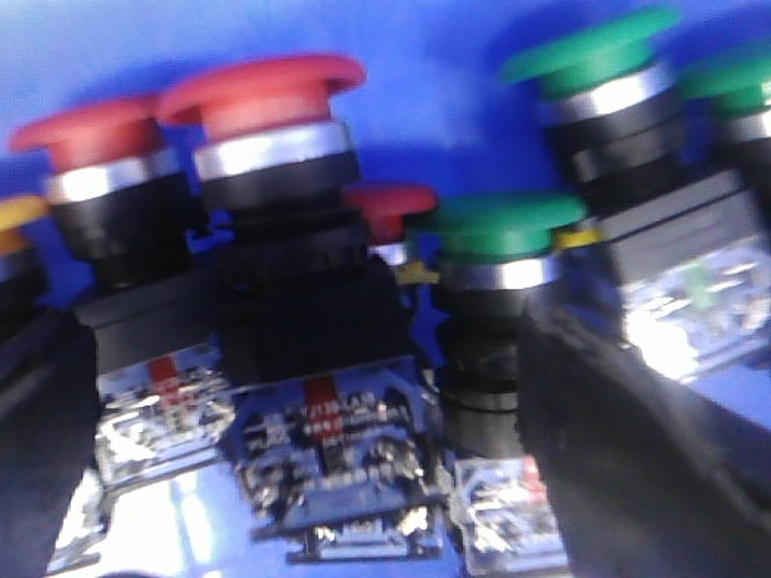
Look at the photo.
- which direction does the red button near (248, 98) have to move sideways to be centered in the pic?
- Right
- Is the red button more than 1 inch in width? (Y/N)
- N
